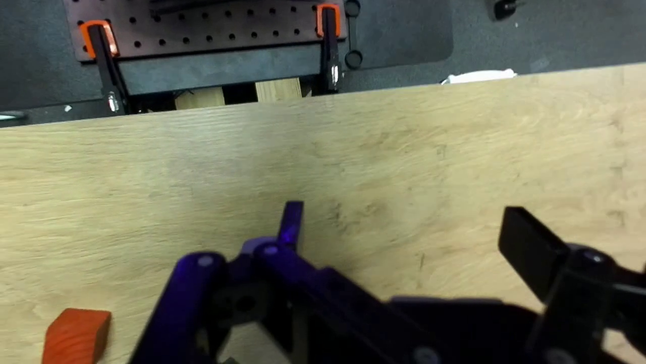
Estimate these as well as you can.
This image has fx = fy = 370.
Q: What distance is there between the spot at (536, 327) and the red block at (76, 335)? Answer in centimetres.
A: approx. 38.6 centimetres
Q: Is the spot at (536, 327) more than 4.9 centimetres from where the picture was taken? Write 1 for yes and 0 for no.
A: 1
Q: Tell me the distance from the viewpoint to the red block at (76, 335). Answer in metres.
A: approx. 0.334 metres
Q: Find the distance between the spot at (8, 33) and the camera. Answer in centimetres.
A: approx. 38.5 centimetres
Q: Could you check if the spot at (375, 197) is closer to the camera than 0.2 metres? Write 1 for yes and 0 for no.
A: 0
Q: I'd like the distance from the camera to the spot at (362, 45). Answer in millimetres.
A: approx. 469 millimetres
